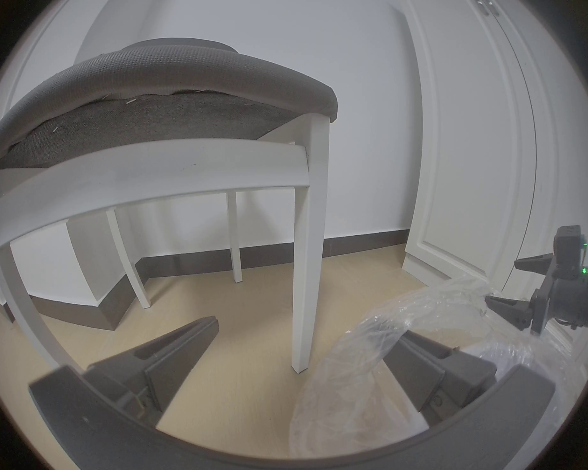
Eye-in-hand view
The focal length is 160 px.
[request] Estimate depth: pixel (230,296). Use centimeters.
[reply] 49.0 cm
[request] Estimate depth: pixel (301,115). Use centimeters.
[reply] 14.0 cm
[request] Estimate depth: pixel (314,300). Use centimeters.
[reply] 21.1 cm
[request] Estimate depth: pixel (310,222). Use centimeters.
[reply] 16.9 cm
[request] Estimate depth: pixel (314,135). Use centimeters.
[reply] 13.9 cm
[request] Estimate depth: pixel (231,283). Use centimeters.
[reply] 55.4 cm
